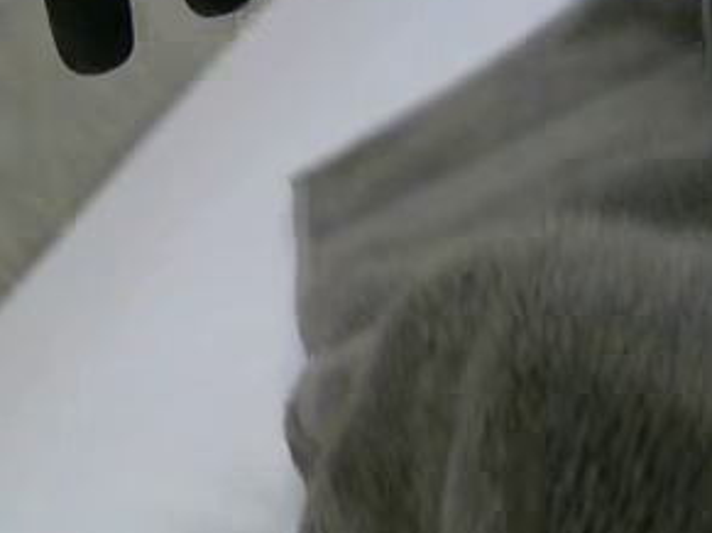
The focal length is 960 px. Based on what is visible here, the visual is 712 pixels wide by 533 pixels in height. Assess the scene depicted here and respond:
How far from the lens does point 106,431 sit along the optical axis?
0.456 m

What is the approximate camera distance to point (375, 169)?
1.657ft

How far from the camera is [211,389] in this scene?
43.3cm

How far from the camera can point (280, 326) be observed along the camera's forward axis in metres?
0.443

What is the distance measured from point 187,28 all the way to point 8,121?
0.175 m

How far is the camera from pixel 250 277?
49.3 centimetres

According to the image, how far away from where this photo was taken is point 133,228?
2.070ft

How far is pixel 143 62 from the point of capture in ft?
2.472

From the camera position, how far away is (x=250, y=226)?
1.766 ft

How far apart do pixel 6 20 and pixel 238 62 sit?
6.95 inches

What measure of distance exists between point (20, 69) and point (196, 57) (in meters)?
0.153

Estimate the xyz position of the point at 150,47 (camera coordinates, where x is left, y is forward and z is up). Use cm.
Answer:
(16.2, 75.8, 17.1)

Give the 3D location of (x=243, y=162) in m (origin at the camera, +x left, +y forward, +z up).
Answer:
(0.072, 0.611, 0.065)

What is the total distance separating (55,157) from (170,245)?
0.595 ft

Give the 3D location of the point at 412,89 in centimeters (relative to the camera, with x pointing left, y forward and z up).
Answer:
(-3.0, 55.8, 9.8)

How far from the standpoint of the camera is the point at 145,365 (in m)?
0.482

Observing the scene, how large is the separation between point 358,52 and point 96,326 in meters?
0.246
